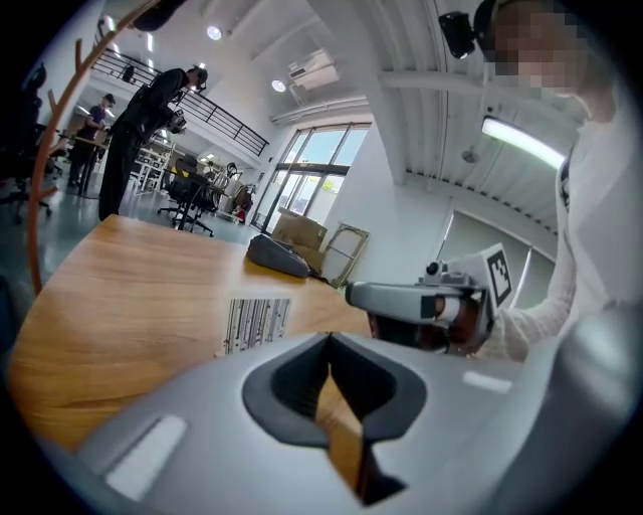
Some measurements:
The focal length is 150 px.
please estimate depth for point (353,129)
approx. 3.81 meters

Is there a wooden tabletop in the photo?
Yes, there is a wooden tabletop in the photo.

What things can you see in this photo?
I can see a wooden table, a gripper with dark jaws, a striped item, a grey pouch-like object, another handheld device, cardboard boxes, office chairs, a railing, windows and several people.

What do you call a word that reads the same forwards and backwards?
A word that reads the same forwards and backwards is called a palindrome.

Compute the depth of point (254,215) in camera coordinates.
approx. 5.22 meters

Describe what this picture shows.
A wide-angle view from a gripper shows a wooden table in a bright, high-ceilinged workspace, with a person in a white top holding a device on the right and other people in the background.

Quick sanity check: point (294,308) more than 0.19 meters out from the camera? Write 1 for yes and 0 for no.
1

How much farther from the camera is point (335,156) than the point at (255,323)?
approx. 3.75 meters

